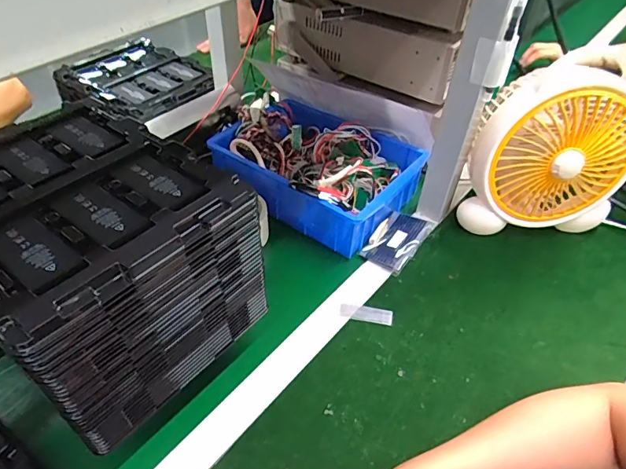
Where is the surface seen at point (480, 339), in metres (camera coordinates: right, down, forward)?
(0.204, 0.130, 0.545)

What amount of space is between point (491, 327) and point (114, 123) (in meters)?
0.499

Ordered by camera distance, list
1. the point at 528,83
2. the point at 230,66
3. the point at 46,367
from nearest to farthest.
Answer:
the point at 46,367
the point at 528,83
the point at 230,66

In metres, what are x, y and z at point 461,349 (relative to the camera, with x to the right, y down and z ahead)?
(0.178, 0.140, 0.534)

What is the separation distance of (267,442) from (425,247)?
1.173 ft

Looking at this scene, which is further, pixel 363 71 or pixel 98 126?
pixel 363 71

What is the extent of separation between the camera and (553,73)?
1.910 feet

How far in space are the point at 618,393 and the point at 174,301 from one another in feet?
1.381

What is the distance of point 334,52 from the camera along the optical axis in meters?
0.819

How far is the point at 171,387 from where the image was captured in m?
0.407

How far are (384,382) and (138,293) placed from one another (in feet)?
0.987

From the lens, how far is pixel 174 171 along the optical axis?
409mm

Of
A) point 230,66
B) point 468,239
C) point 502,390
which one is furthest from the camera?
point 230,66

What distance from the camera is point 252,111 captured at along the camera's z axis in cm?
74.4

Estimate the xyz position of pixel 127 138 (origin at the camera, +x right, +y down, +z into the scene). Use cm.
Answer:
(-18.6, -9.5, 44.5)

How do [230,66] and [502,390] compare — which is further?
[230,66]

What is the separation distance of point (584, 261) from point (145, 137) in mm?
610

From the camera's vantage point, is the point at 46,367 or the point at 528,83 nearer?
the point at 46,367

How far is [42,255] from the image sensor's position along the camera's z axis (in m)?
0.327

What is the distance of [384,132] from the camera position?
2.464 ft

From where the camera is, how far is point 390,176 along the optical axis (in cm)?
66.5

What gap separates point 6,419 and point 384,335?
44.3cm

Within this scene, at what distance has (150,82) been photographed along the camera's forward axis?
0.907m
